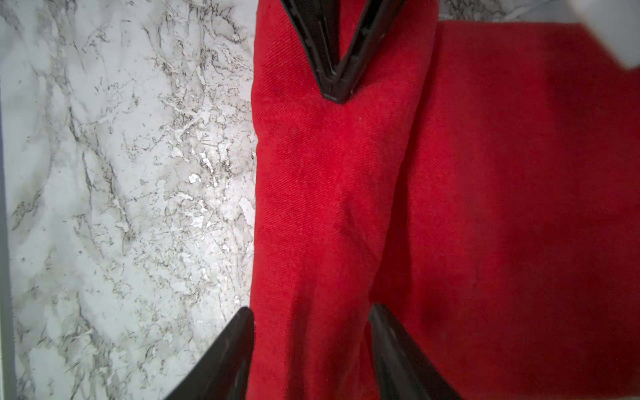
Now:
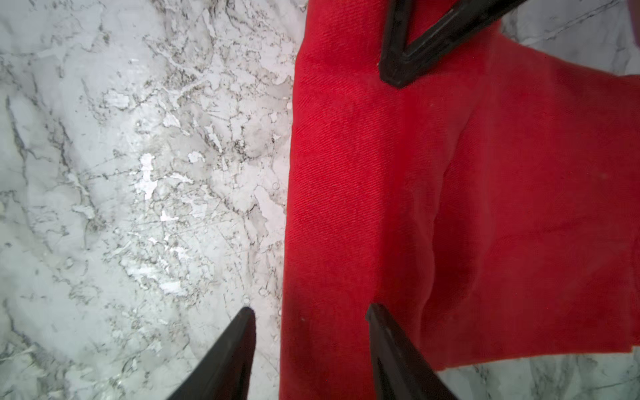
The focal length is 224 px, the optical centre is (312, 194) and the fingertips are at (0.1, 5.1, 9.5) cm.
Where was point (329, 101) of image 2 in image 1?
[276, 128]
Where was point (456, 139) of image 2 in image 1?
[403, 142]
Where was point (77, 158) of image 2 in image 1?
[119, 187]
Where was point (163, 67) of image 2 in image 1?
[170, 114]
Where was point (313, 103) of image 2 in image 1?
[264, 131]
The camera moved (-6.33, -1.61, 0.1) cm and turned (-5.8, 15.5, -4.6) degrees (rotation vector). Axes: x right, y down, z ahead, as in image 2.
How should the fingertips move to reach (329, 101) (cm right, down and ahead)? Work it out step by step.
Match in image 1: (276, 128)
Lens distortion: small
Without the rotation = (276, 128) rotated by (5.8, -15.5, 4.6) degrees = (214, 90)
Disparity in x = 214 - 329 = -115 px
Pixels from centre = 214 - 312 = -98 px
Depth = (focal length * move right - pixels from centre * move ahead) / disparity = (224 * (-6.33) - (-98) * 0.1) / (-115) = (-1417.92 - (-9.8)) / (-115) = -1408.12 / (-115) = 12.2 cm
Right of the camera: about 1.0 cm
Down from the camera: about -4.8 cm
Offset = (right, down, depth) - fingertips = (1.0, -4.8, 12.2) - (0.1, 5.1, 9.5) = (0.9, -9.9, 2.7) cm
Is that point where the fingertips would close? no
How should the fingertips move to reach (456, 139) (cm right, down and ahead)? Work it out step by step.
Match in image 1: (403, 142)
Lens distortion: small
Without the rotation = (403, 142) rotated by (5.8, -15.5, 4.6) degrees = (344, 127)
Disparity in x = 344 - 456 = -112 px
Pixels from centre = 344 - 312 = 32 px
Depth = (focal length * move right - pixels from centre * move ahead) / disparity = (224 * (-6.33) - 32 * 0.1) / (-112) = (-1417.92 - 3.2) / (-112) = -1421.12 / (-112) = 12.7 cm
Right of the camera: about 8.2 cm
Down from the camera: about -2.9 cm
Offset = (right, down, depth) - fingertips = (8.2, -2.9, 12.7) - (0.1, 5.1, 9.5) = (8.1, -8.0, 3.2) cm
Is that point where the fingertips would close? no
